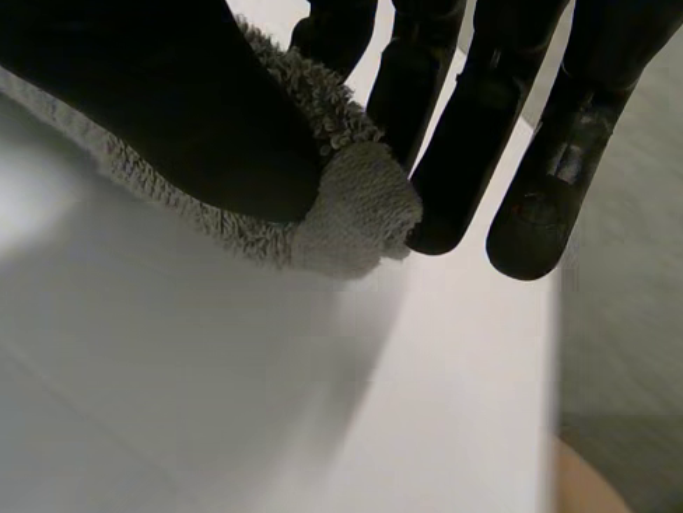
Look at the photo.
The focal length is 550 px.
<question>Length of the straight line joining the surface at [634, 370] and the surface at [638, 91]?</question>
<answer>About 36.1 cm.</answer>
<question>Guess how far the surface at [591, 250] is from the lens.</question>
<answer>64.3 cm, roughly.</answer>
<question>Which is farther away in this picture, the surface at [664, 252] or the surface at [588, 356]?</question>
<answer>The surface at [588, 356] is farther.</answer>
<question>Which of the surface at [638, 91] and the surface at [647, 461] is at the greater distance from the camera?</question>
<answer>That's the surface at [647, 461].</answer>
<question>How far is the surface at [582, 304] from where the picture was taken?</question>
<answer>It's roughly 68.3 cm from the lens.</answer>
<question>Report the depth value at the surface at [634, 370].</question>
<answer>Roughly 70.3 cm from the viewpoint.</answer>
